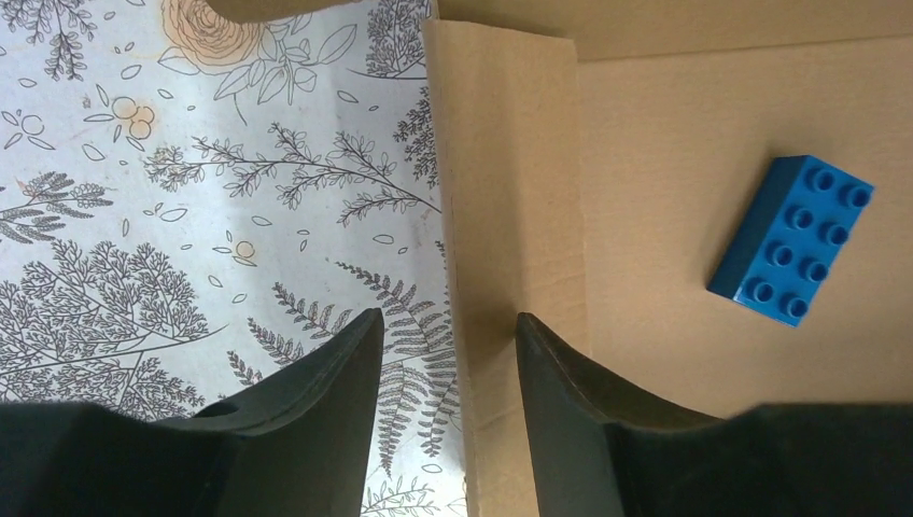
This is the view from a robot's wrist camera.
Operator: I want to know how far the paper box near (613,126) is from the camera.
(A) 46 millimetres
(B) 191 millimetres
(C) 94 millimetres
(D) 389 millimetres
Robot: B
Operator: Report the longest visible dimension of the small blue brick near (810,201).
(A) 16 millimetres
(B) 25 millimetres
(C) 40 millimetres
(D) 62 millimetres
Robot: D
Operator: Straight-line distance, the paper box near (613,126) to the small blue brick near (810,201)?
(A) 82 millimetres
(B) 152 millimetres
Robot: A
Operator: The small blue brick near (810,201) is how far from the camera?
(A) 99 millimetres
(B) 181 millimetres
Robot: B
